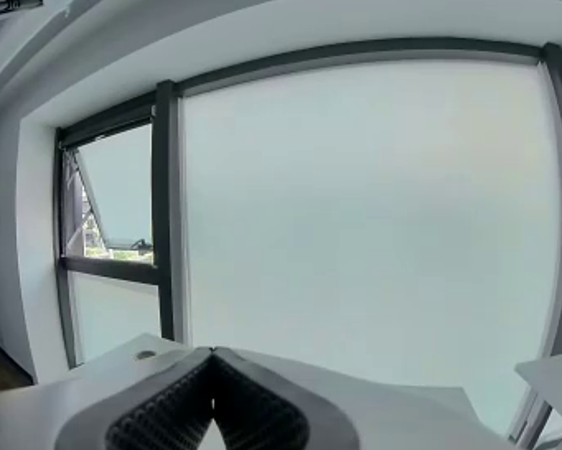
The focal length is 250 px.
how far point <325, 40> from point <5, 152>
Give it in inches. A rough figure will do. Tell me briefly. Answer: A string stretched from point <325, 40> to point <5, 152> would measure 72in.
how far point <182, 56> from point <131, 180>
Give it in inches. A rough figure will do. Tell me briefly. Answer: A string stretched from point <182, 56> to point <131, 180> would measure 29in.
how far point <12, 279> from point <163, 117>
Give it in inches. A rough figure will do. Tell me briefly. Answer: A string stretched from point <12, 279> to point <163, 117> would measure 54in.
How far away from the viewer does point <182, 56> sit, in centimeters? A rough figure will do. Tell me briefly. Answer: The distance from the camera to point <182, 56> is 77cm.
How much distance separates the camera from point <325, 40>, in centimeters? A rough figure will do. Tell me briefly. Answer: Along the camera's viewing axis, point <325, 40> is 79cm out.
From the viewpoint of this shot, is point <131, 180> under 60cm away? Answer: No
